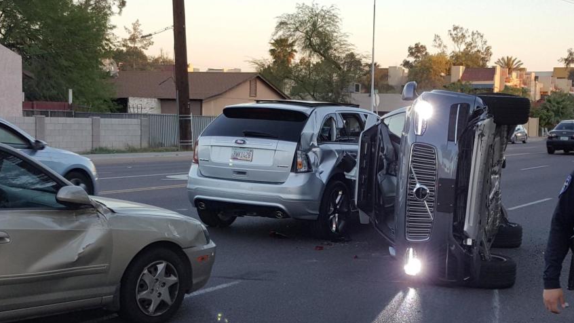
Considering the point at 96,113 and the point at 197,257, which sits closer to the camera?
the point at 197,257

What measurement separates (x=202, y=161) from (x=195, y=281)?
3950 mm

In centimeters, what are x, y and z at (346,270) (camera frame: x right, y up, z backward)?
(66, -121, -865)

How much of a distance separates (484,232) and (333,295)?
1571 mm

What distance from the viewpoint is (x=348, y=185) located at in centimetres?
1048

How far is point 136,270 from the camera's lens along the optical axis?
6.01 m

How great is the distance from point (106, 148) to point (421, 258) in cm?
2453

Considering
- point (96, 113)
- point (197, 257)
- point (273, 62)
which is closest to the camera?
point (197, 257)

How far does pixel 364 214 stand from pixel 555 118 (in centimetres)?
6755

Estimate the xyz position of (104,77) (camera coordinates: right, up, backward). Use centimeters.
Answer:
(-1184, 542, -5145)

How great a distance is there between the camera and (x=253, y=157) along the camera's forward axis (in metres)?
9.96

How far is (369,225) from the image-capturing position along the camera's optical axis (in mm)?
11758

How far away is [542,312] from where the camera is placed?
708cm

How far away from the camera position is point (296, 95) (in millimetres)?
67077

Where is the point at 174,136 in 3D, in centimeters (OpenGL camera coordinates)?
(-489, 107, -3418)

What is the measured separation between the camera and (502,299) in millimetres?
7551

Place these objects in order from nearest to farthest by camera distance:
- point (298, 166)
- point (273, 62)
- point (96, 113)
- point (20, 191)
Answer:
point (20, 191) → point (298, 166) → point (96, 113) → point (273, 62)

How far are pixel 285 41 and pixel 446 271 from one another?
61756 mm

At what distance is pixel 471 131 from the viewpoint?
7.10 m

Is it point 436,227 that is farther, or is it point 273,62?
point 273,62

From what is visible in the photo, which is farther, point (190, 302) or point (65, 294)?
point (190, 302)

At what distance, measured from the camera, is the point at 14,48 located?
151 ft

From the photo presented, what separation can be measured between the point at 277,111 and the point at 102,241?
15.6ft
